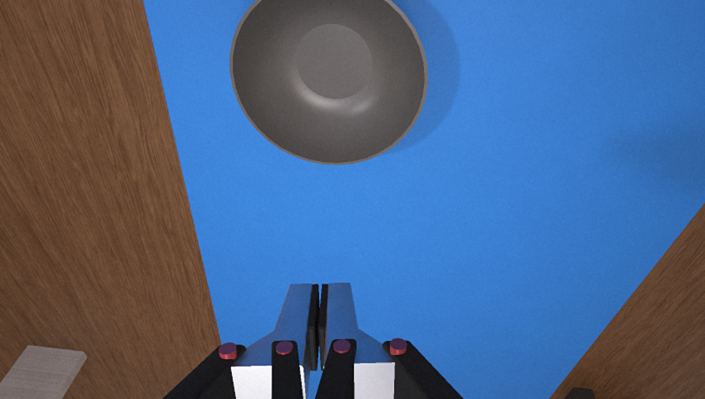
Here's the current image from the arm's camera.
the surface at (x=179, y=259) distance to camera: 70 inches
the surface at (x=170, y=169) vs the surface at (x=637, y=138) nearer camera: The surface at (x=637, y=138)
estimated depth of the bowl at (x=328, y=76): 17 inches
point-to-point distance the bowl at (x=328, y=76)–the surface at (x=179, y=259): 62 inches
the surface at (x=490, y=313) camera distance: 26 inches
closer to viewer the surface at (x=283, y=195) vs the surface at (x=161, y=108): The surface at (x=283, y=195)
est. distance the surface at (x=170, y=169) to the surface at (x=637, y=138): 55 inches
